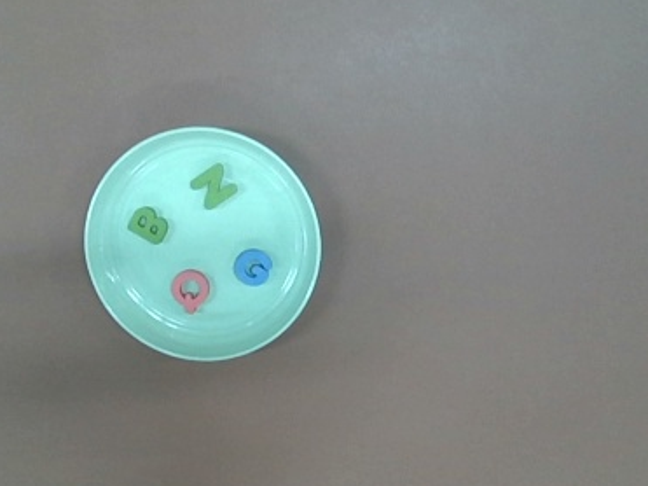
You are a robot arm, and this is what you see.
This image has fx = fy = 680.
**Question:** Point to the pink letter.
**Answer:** [191, 292]

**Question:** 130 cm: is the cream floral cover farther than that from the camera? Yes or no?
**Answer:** not in frame

**Question:** Could you work out the distance between the mint green plate near [275, 205] and the point at [62, 21], in centimeters? Just the number.
**Answer:** 22.9

